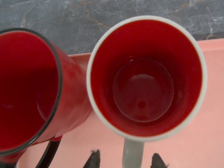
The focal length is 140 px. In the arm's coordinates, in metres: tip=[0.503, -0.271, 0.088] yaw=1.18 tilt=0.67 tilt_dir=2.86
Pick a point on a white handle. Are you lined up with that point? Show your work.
White handle: at (132, 157)
Spot straight below the gripper: (125, 156)
Gap right in the image: about 0.006 m
Gap up in the image: about -0.001 m
Image right, in the arm's axes = (cos(yaw), sin(yaw)) = (cos(1.18), sin(1.18)) = (0.381, 0.925)
Image up, in the arm's axes = (-sin(yaw), cos(yaw)) = (-0.925, 0.381)
Move = gap right * image right + gap up * image up = 0.006 * (0.381, 0.925) + (-0.001) * (-0.925, 0.381) = (0.003, 0.005) m
Goal = tip + move = (0.503, -0.271) + (0.003, 0.005) = (0.506, -0.266) m
Length of the move = sqrt(0.003^2 + 0.005^2) = 0.006 m
Lined up (within 0.02 m)? 0.006 < 0.02, so yes
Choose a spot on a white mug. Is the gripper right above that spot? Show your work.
White mug: at (145, 79)
Spot straight below the gripper: (125, 156)
Gap right in the image: about 0.022 m
Gap up in the image: about 0.068 m
Image right, in the arm's axes = (cos(yaw), sin(yaw)) = (cos(1.18), sin(1.18)) = (0.381, 0.925)
Image up, in the arm's axes = (-sin(yaw), cos(yaw)) = (-0.925, 0.381)
Move = gap right * image right + gap up * image up = 0.022 * (0.381, 0.925) + 0.068 * (-0.925, 0.381) = (-0.055, 0.046) m
Goal = tip + move = (0.503, -0.271) + (-0.055, 0.046) = (0.448, -0.225) m
Length of the move = sqrt((-0.055)^2 + 0.046^2) = 0.072 m
Lined up (within 0.02 m)? 0.072 >= 0.02, so no
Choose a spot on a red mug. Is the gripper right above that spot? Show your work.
Red mug: at (10, 92)
Spot straight below the gripper: (125, 156)
Gap right in the image: about -0.120 m
Gap up in the image: about 0.049 m
Image right, in the arm's axes = (cos(yaw), sin(yaw)) = (cos(1.18), sin(1.18)) = (0.381, 0.925)
Image up, in the arm's axes = (-sin(yaw), cos(yaw)) = (-0.925, 0.381)
Move = gap right * image right + gap up * image up = -0.120 * (0.381, 0.925) + 0.049 * (-0.925, 0.381) = (-0.091, -0.092) m
Goal = tip + move = (0.503, -0.271) + (-0.091, -0.092) = (0.412, -0.363) m
Length of the move = sqrt((-0.091)^2 + (-0.092)^2) = 0.129 m
Lined up (within 0.02 m)? 0.129 >= 0.02, so no
